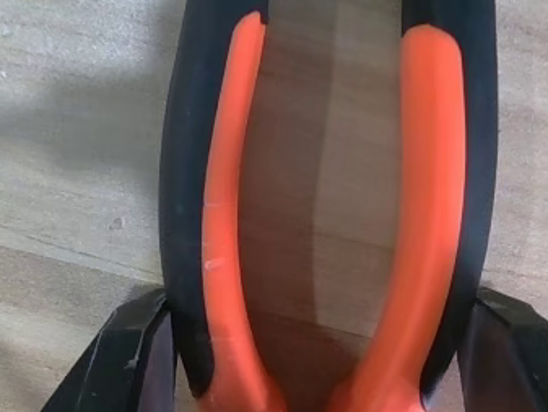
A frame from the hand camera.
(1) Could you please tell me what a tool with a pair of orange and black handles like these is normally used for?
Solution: It is normally used for gripping, bending or cutting things by squeezing the handles together.
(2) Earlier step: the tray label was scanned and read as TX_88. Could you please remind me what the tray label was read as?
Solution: The tray label was read as TX_88.
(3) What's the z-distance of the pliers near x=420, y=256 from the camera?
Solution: About 0.103 m.
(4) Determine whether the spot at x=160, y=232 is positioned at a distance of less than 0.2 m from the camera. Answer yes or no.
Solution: yes
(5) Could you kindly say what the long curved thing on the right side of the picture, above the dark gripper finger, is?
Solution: A tool handle
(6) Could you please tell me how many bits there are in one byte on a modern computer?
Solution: Eight bits
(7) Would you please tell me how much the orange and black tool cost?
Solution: I'm sorry, but the photo can't show what the tool cost, so I can't tell.
